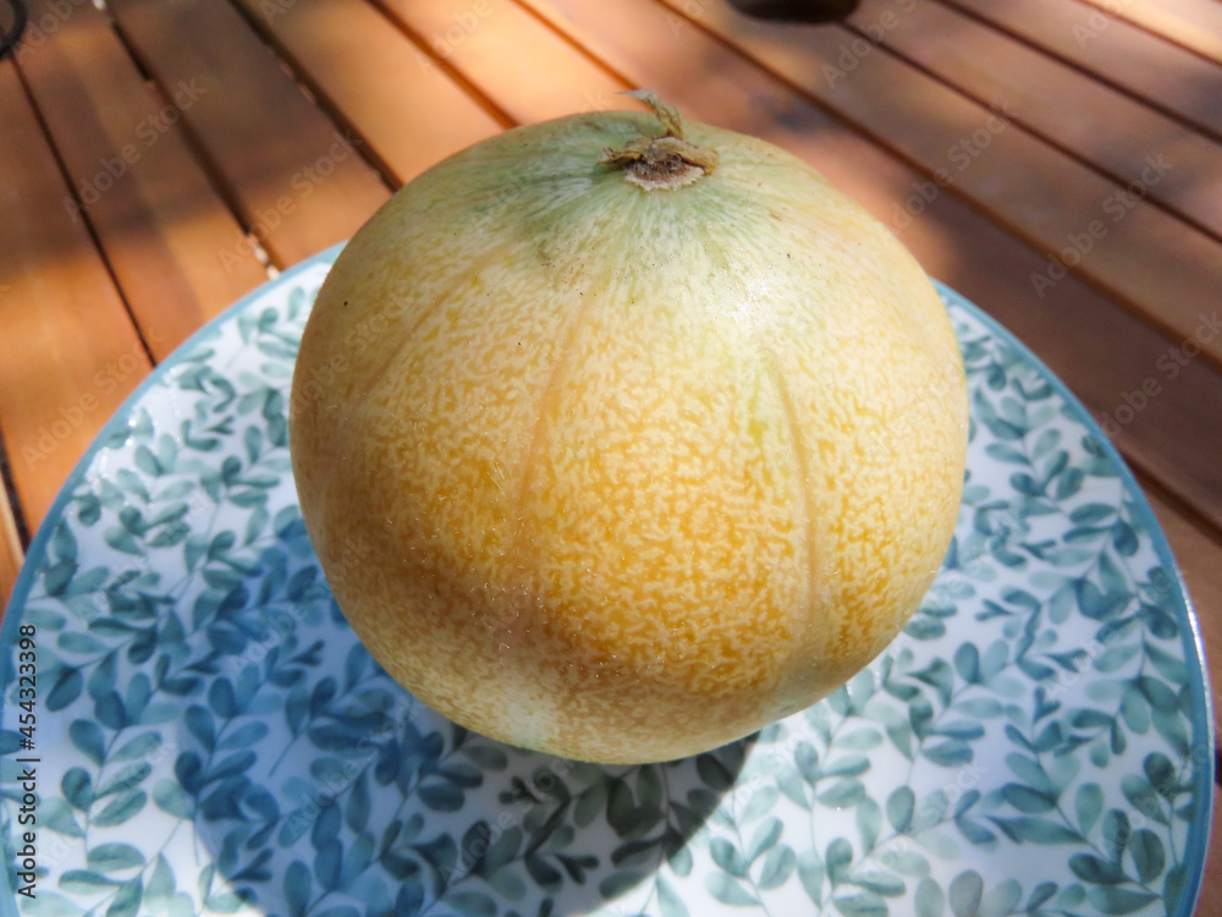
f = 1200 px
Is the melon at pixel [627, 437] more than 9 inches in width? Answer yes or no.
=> no
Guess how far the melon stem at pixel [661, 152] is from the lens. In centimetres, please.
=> 27.7 centimetres
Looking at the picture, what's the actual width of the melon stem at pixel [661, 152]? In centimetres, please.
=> 1.9 centimetres
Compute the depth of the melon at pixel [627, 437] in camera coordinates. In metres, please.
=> 0.240 metres
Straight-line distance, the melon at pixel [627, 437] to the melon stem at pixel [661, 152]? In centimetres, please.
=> 7.7 centimetres
